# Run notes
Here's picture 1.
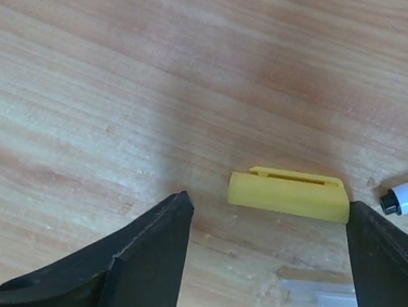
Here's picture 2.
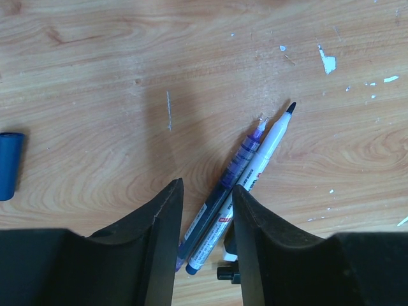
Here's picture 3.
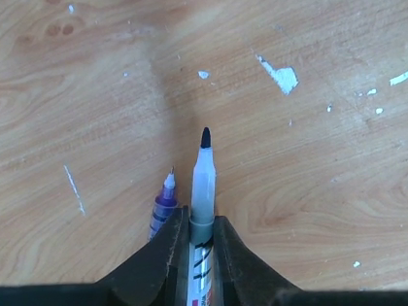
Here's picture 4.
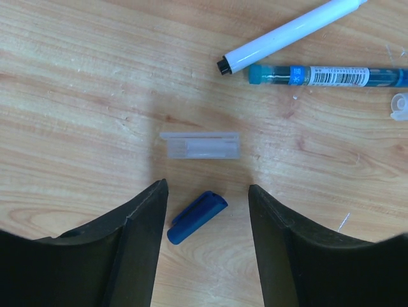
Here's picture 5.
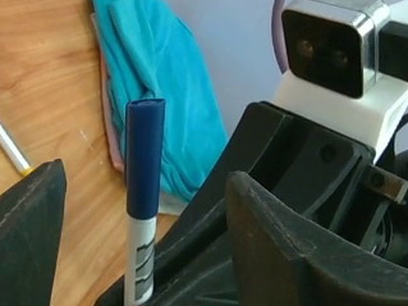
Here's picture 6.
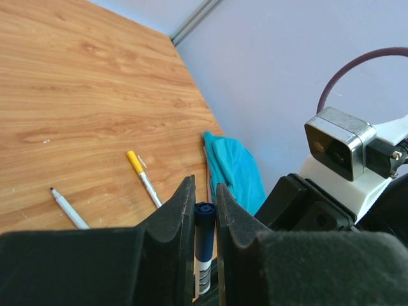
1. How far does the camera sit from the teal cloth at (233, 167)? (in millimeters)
approx. 618mm
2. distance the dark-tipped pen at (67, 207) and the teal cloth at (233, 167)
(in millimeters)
approx. 396mm
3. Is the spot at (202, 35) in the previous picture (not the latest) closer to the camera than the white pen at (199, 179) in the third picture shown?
no
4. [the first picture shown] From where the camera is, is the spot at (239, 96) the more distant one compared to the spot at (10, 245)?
no
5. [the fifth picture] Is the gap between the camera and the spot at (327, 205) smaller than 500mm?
yes
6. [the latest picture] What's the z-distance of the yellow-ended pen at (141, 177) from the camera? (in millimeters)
approx. 418mm
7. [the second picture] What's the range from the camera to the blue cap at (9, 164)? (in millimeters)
approx. 135mm
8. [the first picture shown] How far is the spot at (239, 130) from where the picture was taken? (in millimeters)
approx. 146mm
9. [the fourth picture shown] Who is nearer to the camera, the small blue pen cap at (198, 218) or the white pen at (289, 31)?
the white pen
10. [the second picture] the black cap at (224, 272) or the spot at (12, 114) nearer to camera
the spot at (12, 114)
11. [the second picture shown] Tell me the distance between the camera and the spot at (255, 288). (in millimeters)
approx. 70mm
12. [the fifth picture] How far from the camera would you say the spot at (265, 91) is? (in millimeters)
approx. 773mm
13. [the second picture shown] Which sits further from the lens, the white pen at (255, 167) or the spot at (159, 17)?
the white pen at (255, 167)
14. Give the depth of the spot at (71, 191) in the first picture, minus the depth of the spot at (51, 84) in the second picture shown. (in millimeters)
29mm
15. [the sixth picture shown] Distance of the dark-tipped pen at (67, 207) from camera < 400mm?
yes
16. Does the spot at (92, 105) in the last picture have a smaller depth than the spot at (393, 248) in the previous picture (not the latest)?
no
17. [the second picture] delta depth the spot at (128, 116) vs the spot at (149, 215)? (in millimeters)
approx. 48mm
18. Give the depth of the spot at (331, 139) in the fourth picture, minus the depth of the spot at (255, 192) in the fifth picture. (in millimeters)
21mm
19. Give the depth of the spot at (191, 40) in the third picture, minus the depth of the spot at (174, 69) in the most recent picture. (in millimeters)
-606mm
